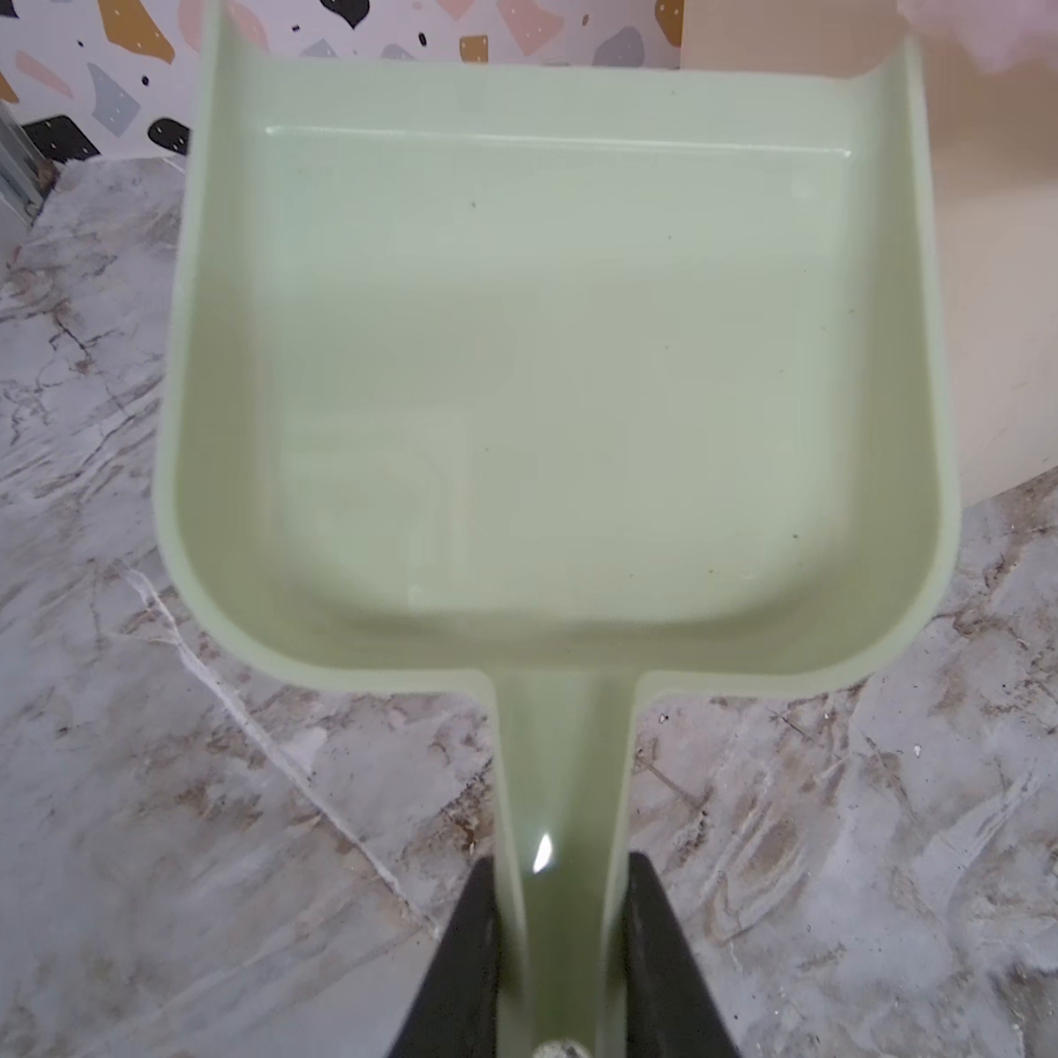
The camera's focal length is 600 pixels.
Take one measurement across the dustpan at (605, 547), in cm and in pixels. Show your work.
True size ≈ 11.4 cm
Edge pixels: (156, 517), (951, 571)
Size in the image = √((951 - 156)² + (571 - 517)²) = 797 px
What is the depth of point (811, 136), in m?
0.114
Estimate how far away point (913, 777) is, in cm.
24.0
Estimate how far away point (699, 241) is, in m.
0.114
